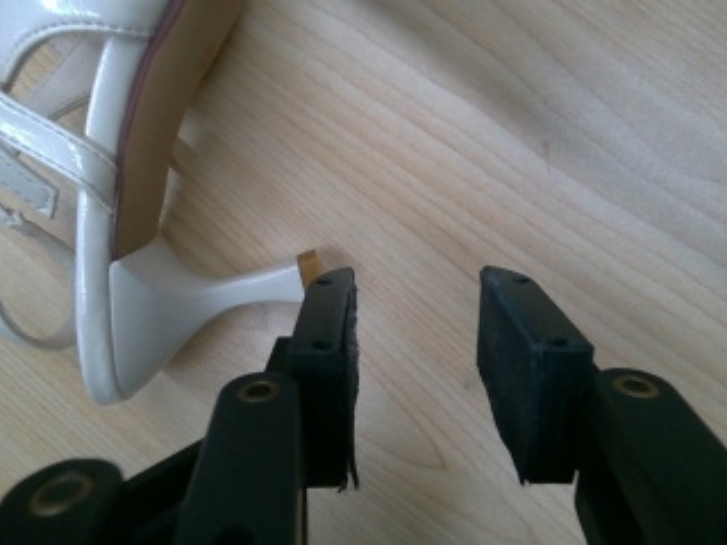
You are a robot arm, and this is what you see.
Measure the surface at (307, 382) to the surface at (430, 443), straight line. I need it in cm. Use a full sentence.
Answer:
The distance separating the surface at (307, 382) and the surface at (430, 443) is roughly 10 cm.
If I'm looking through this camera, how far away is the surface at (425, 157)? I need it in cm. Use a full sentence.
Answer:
Measured from the camera, the surface at (425, 157) is 16 cm away.
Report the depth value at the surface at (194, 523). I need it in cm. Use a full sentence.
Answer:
The surface at (194, 523) appears at a camera distance of 5 cm.
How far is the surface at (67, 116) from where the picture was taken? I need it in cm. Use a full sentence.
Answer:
The estimated depth of the surface at (67, 116) from the camera is 16 cm.
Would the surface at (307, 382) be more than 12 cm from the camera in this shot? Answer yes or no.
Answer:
no
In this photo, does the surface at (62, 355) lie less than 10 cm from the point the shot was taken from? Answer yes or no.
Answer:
no
